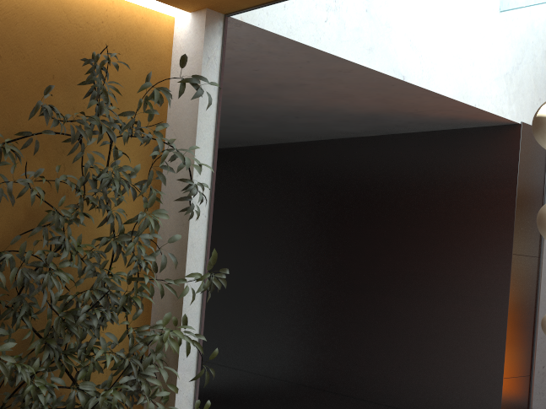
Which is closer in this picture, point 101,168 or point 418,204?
point 101,168

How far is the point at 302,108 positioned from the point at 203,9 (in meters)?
2.30

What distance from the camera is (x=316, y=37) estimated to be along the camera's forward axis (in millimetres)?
4275

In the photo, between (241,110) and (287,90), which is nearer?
(287,90)

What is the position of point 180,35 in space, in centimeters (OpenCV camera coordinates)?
(-47, -85, 383)

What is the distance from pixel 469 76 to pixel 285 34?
1.87 m

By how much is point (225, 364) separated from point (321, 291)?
1559 millimetres

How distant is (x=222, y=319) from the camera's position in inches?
319

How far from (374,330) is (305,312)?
0.83 metres

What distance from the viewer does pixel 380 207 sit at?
6.80 metres

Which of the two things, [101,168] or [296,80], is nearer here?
[101,168]

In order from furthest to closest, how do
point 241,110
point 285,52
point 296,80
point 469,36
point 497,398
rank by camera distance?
1. point 241,110
2. point 497,398
3. point 469,36
4. point 296,80
5. point 285,52

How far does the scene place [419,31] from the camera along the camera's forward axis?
16.4 feet

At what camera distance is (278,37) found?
411 cm

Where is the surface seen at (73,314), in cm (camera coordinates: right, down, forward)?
(-86, 47, 316)

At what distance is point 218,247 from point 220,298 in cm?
56

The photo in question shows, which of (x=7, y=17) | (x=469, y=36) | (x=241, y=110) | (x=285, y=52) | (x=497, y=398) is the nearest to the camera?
(x=7, y=17)

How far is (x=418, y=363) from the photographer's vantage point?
6.33m

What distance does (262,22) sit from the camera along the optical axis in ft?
13.0

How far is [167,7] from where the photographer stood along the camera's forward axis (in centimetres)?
393

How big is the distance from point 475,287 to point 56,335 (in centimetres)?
388

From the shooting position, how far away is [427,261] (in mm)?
6386

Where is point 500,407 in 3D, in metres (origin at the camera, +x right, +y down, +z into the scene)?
(1.74, 1.57, 5.79)
